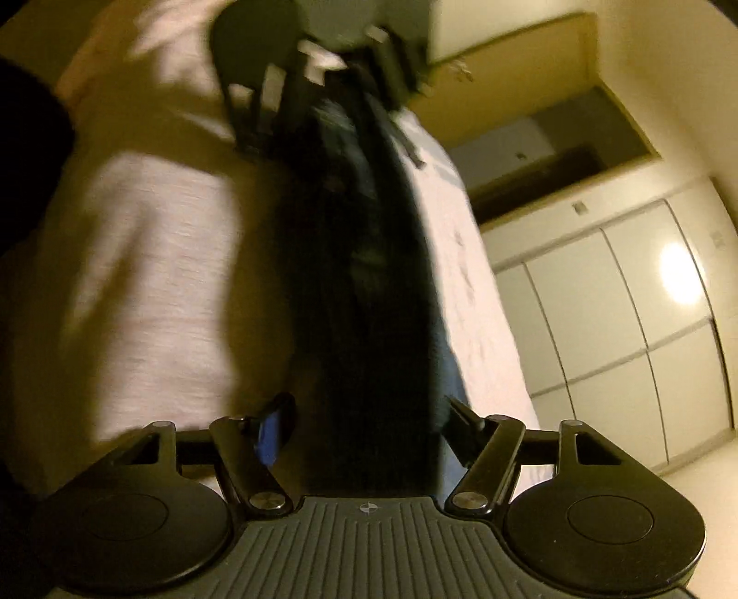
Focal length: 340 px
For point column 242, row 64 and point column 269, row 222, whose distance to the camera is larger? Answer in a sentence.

Point column 269, row 222 is further.

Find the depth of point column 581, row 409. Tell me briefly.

Roughly 1759 millimetres from the viewpoint.

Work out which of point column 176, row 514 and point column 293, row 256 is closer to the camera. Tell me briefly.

Should be point column 176, row 514.

